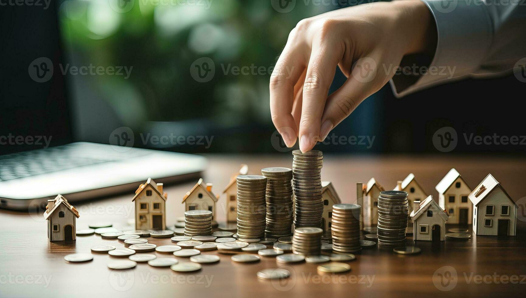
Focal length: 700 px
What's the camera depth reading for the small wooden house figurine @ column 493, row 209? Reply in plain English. The distance from the camera to the small wooden house figurine @ column 493, row 209 is 576 millimeters.
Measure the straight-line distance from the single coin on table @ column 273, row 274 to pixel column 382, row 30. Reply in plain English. The single coin on table @ column 273, row 274 and pixel column 382, row 30 sit about 245 millimeters from each other.
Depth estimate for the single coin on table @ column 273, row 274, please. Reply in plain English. The estimated depth of the single coin on table @ column 273, row 274 from the camera is 472 millimeters.
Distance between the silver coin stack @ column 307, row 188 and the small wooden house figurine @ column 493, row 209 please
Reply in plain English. The silver coin stack @ column 307, row 188 and the small wooden house figurine @ column 493, row 209 are 156 millimeters apart.
